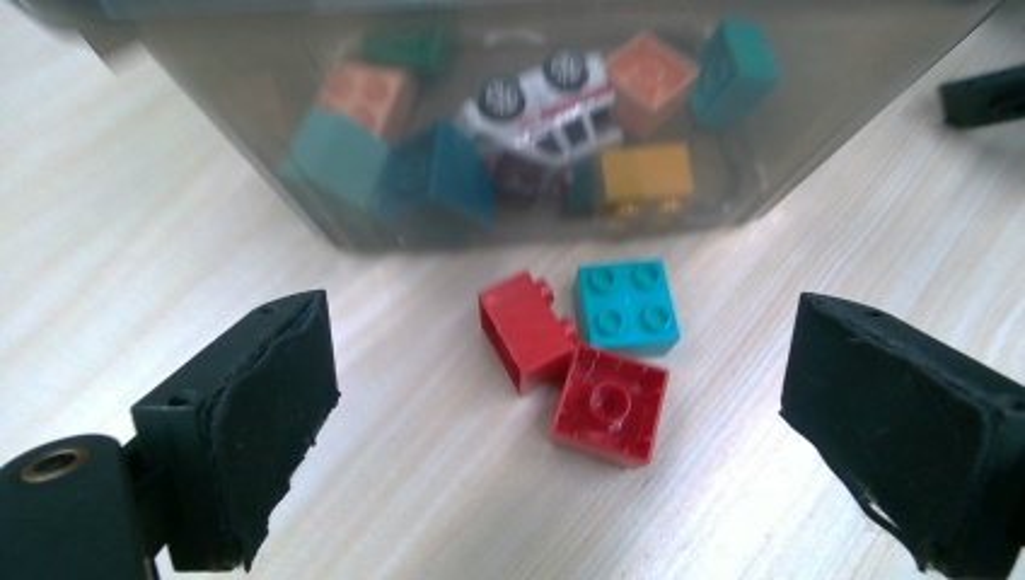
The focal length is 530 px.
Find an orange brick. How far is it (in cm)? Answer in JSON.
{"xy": [368, 93], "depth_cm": 12.5}
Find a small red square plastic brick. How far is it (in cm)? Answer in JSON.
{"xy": [612, 392], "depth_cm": 17.4}
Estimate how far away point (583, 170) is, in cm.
16.5
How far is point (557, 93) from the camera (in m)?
0.129
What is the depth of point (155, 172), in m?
0.233
